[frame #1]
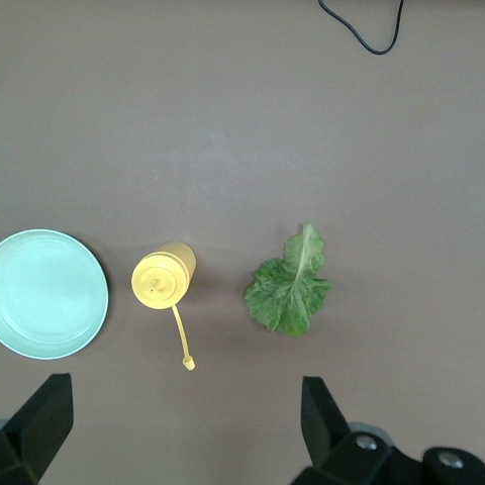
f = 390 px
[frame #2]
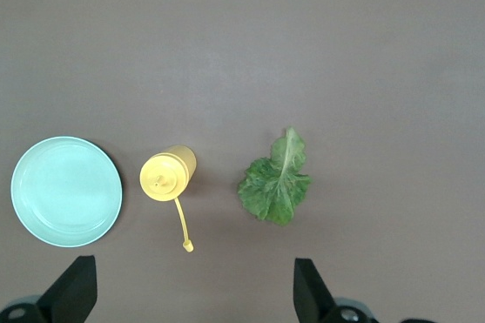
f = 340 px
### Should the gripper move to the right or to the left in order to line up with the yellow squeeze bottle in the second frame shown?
left

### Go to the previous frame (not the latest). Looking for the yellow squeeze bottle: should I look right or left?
left

